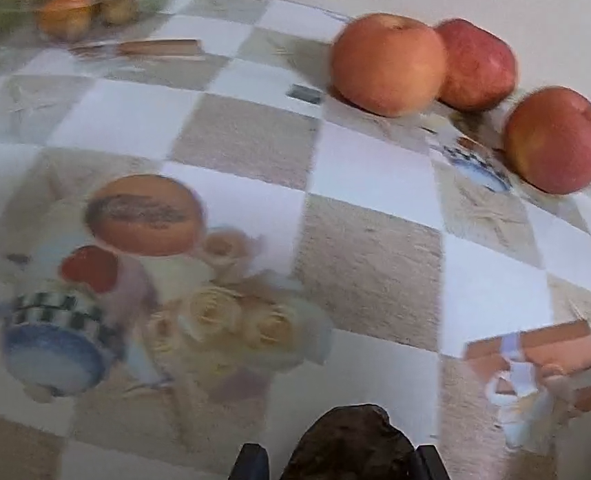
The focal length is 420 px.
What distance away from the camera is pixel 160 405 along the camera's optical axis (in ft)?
0.421

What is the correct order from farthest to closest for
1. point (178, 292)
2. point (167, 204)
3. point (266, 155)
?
point (266, 155), point (167, 204), point (178, 292)

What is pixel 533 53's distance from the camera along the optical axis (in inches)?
13.30

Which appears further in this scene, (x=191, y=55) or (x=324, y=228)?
(x=191, y=55)

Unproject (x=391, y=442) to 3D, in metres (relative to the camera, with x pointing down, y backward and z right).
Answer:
(0.059, -0.112, 0.028)

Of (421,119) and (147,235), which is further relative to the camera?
(421,119)

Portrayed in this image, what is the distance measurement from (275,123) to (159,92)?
69mm

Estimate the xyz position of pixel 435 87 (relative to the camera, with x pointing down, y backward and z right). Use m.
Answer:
(-0.097, -0.240, 0.082)

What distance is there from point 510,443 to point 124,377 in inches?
6.11

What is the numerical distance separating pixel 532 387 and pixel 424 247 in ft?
0.273

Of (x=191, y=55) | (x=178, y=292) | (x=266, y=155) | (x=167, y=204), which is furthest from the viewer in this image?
(x=191, y=55)

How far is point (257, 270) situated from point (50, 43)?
0.245 meters

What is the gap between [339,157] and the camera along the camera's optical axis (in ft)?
0.704

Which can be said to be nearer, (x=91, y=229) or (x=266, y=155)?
(x=91, y=229)

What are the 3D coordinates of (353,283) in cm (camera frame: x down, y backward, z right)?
(1.8, -17.2, 2.4)

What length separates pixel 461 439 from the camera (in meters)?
0.142

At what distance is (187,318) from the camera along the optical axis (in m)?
0.149

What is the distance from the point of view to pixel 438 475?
3.60 inches

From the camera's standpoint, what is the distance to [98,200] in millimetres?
170

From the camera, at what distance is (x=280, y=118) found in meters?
0.226

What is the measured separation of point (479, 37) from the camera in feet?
0.871

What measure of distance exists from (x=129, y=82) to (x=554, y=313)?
266 millimetres

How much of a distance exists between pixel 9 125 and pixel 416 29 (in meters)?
0.233
